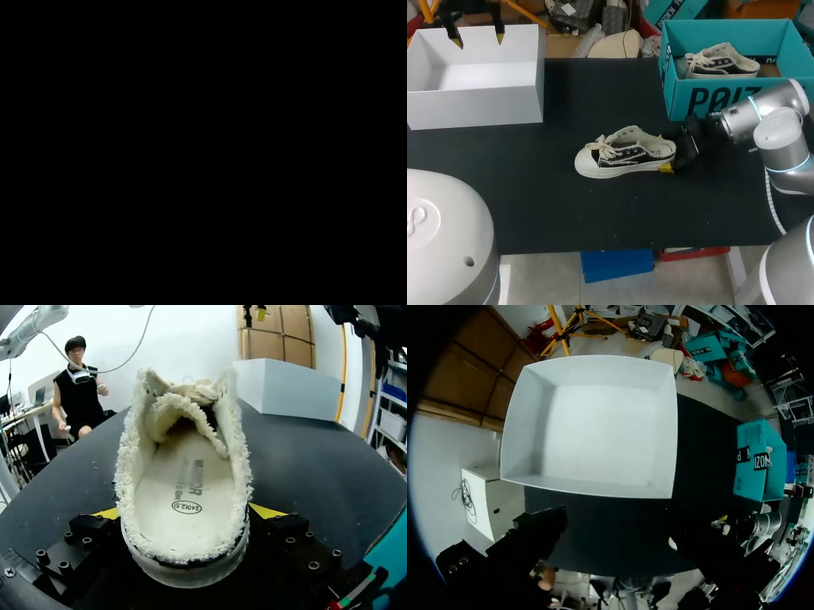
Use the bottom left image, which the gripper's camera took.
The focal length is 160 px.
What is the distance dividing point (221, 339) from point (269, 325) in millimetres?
492

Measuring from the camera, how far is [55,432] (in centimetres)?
170.3

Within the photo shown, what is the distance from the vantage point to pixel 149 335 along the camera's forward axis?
1.164 m

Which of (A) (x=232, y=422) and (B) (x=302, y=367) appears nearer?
(A) (x=232, y=422)

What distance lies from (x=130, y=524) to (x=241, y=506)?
0.177 ft

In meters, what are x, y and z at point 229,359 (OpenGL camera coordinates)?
(0.255, 0.902, -1.297)

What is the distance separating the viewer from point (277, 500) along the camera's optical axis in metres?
0.134

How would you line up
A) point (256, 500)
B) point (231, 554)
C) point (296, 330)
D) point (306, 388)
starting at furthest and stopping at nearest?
point (296, 330) → point (306, 388) → point (256, 500) → point (231, 554)

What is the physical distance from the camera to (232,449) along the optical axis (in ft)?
0.323

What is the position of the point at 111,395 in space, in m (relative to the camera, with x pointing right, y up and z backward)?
(-0.993, 0.674, -1.476)

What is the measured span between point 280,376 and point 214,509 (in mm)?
377

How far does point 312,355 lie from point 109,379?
2.129 metres

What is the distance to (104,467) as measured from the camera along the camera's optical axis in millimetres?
170

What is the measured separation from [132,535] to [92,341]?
6.626ft

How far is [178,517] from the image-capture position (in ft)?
0.274

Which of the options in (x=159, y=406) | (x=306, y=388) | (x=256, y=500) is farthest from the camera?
(x=306, y=388)

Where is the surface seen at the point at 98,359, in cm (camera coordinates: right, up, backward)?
(-111.0, 104.3, -124.0)

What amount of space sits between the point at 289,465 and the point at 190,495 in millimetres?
143

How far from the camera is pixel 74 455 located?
189 mm

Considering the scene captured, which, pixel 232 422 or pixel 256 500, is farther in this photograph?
pixel 256 500

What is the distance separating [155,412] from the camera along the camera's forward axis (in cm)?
11.3

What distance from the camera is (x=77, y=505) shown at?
0.374 ft

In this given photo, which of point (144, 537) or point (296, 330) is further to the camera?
point (296, 330)
